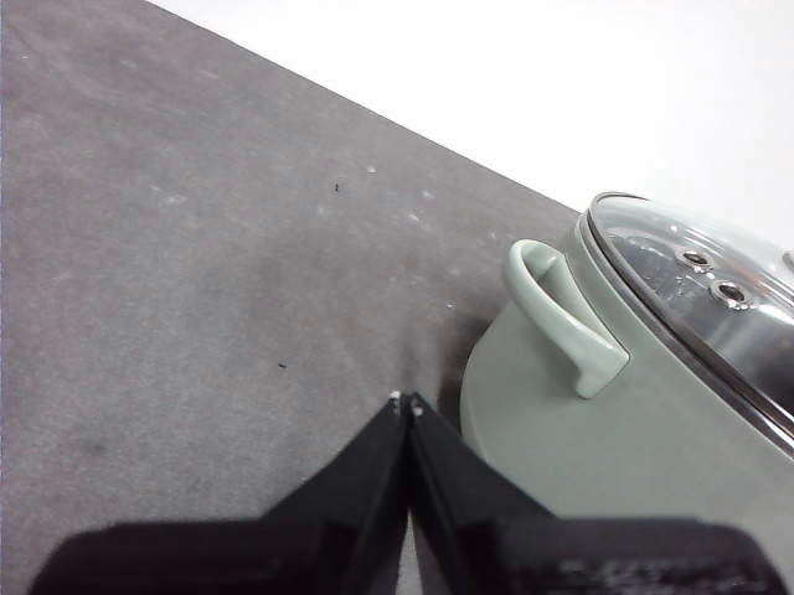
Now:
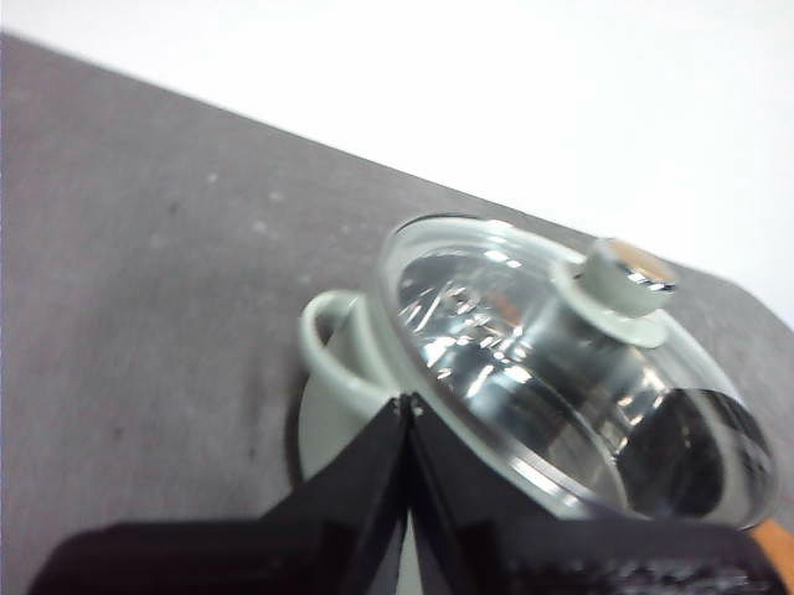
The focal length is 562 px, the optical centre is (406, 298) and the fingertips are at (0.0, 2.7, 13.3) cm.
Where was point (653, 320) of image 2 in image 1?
out of view
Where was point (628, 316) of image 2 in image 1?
out of view
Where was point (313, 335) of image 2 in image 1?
[525, 270]
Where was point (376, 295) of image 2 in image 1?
[581, 253]
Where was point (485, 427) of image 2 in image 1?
[744, 383]
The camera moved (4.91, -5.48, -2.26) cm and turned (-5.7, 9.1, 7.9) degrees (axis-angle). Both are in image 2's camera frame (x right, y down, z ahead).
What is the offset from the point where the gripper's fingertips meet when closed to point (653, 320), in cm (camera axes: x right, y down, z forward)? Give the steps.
Match in image 1: out of view, so can't triangulate
Depth by eye ≈ 28.9 cm
Right of the camera = (x − centre x) × depth ÷ focal length = (653 − 406) × 28.9 ÷ 562 = 12.7 cm
Down from the camera = (y − centre y) × depth ÷ focal length = (320 − 298) × 28.9 ÷ 562 = 1.1 cm
Offset = (right, down, depth) − fingertips = (12.7, 1.1, 28.9) − (0.0, 2.7, 13.3) = (12.7, -1.6, 15.6) cm
Would the fingertips close on that exact spot? no
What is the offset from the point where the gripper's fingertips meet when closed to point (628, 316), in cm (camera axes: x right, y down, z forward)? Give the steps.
Match in image 1: out of view, so can't triangulate
Depth by eye ≈ 28.3 cm
Right of the camera = (x − centre x) × depth ÷ focal length = (628 − 406) × 28.3 ÷ 562 = 11.2 cm
Down from the camera = (y − centre y) × depth ÷ focal length = (316 − 298) × 28.3 ÷ 562 = 0.9 cm
Offset = (right, down, depth) − fingertips = (11.2, 0.9, 28.3) − (0.0, 2.7, 13.3) = (11.2, -1.8, 15.0) cm
Would the fingertips close on that exact spot? no
